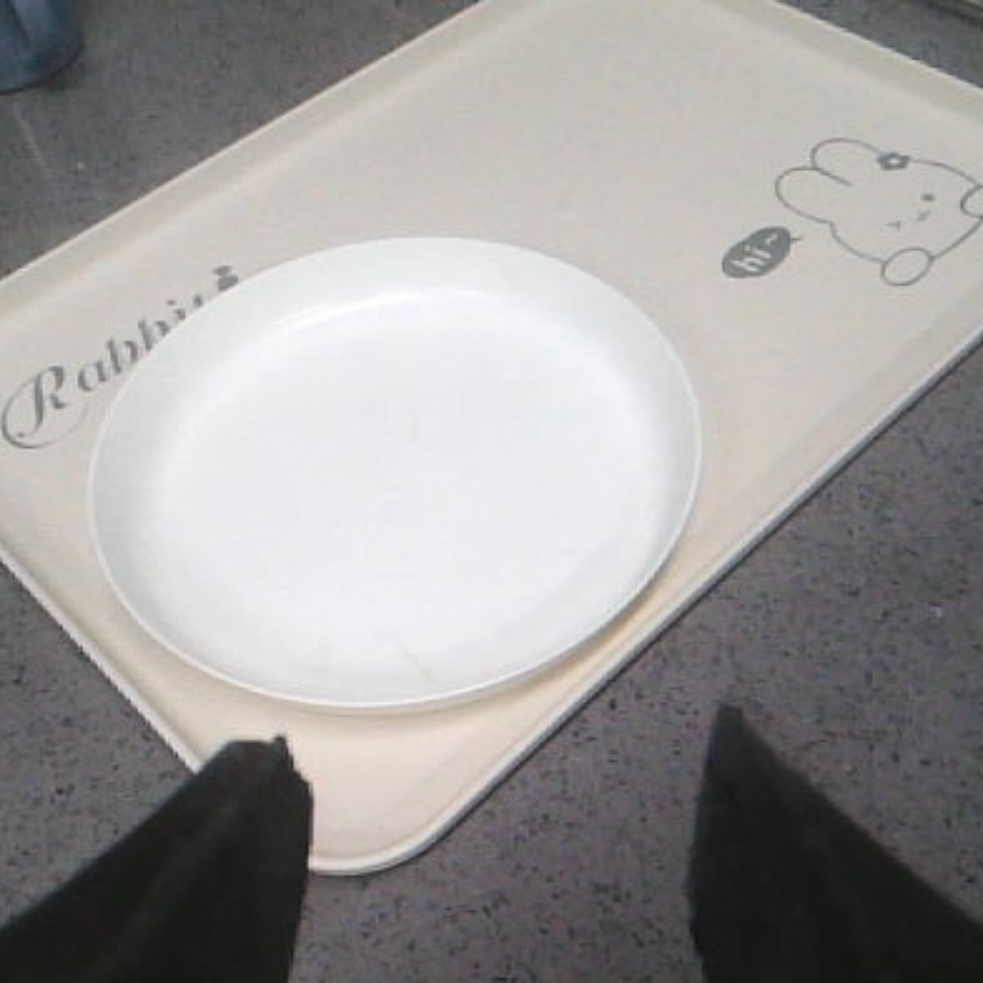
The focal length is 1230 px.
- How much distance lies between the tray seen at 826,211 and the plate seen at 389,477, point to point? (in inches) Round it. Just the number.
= 8
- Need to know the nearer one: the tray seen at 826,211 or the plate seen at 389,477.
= plate
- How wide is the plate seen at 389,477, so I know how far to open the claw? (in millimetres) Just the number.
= 180
